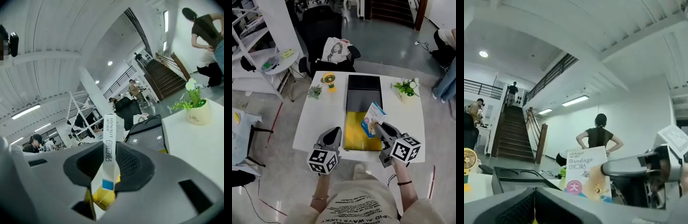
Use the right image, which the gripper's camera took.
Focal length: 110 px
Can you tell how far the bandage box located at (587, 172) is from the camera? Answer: The camera is 0.208 meters from the bandage box located at (587, 172).
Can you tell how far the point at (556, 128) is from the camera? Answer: The camera is 4.833 meters from the point at (556, 128).
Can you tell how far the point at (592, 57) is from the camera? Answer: The camera is 2.119 meters from the point at (592, 57).
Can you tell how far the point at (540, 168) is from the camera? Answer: The camera is 2.510 meters from the point at (540, 168).
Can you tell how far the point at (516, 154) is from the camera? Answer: The camera is 2.757 meters from the point at (516, 154).
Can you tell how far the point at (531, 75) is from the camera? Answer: The camera is 6.946 meters from the point at (531, 75).
